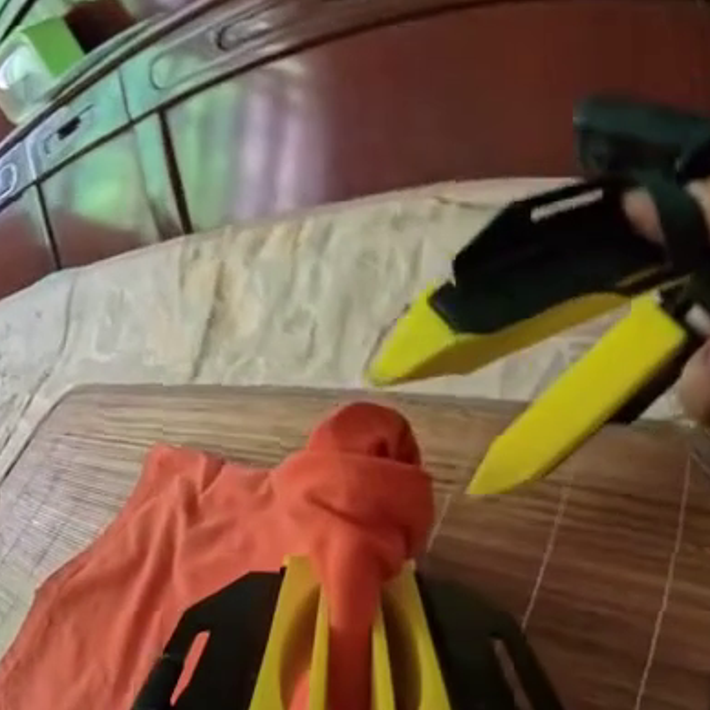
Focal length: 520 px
Input: For this image, determine the depth of the spot at pixel [21, 385]. Measure in centimetres. Reply in plain English.
Output: From where the picture was taken, the spot at pixel [21, 385] is about 72.5 cm away.
Input: What's the depth to the spot at pixel [516, 123], in centimetres? Reply in plain English.
Output: The distance from the camera to the spot at pixel [516, 123] is 38.5 cm.
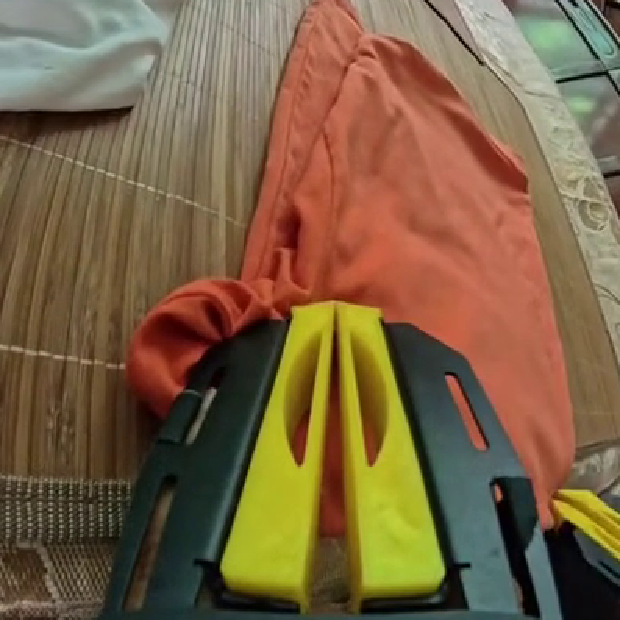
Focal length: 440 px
Input: For this image, determine the depth of the spot at pixel [336, 11]. Measure in centimetres. Reply in plain English.
Output: From where the picture was taken, the spot at pixel [336, 11] is about 30.5 cm away.
Input: What's the depth to the spot at pixel [300, 206], in centimetres? Reply in plain English.
Output: The distance from the camera to the spot at pixel [300, 206] is 19.0 cm.
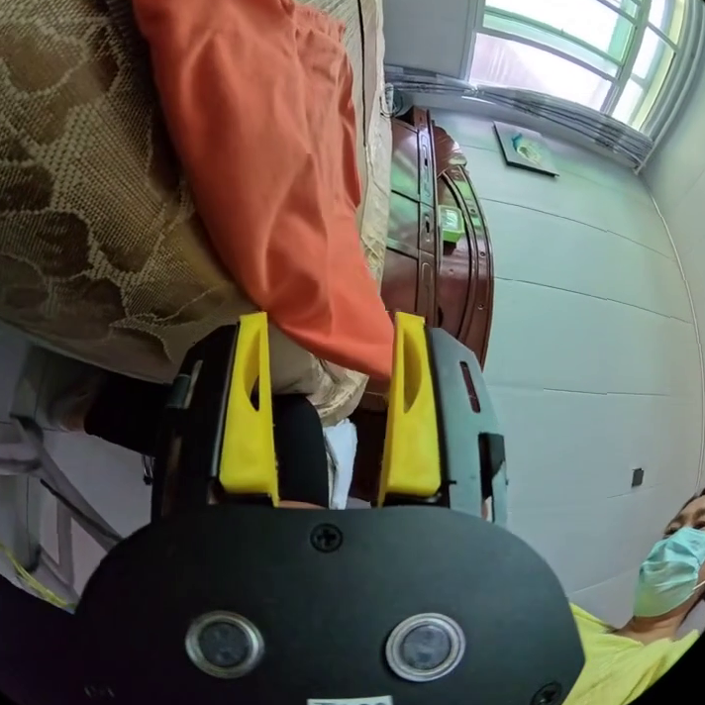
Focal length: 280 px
Input: For this image, determine the depth of the spot at pixel [398, 233]. Measure in centimetres. Reply in plain English.
Output: From where the picture was taken, the spot at pixel [398, 233] is about 110.8 cm away.
Input: What's the depth to the spot at pixel [359, 452], in centimetres? Reply in plain English.
Output: The distance from the camera to the spot at pixel [359, 452] is 97.6 cm.
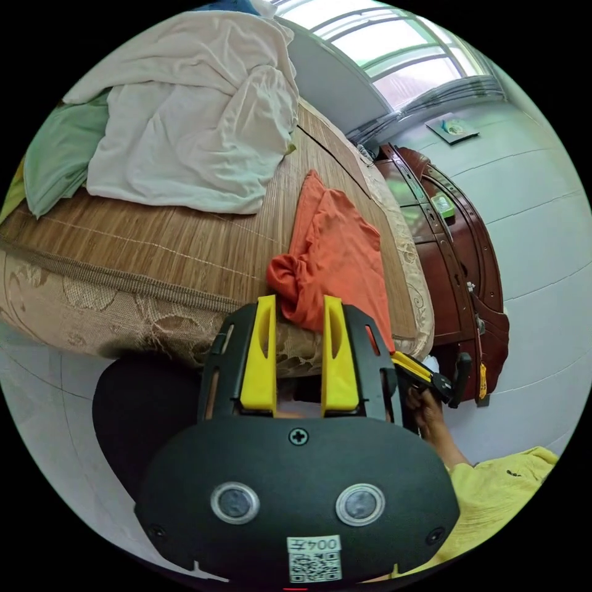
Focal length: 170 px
Input: For this image, determine the depth of the spot at pixel [351, 169]. Measure in centimetres. Reply in plain English.
Output: From where the picture was taken, the spot at pixel [351, 169] is about 71.8 cm away.
Input: What's the depth to the spot at pixel [154, 280], in centimetres? Reply in plain English.
Output: The distance from the camera to the spot at pixel [154, 280] is 12.3 cm.
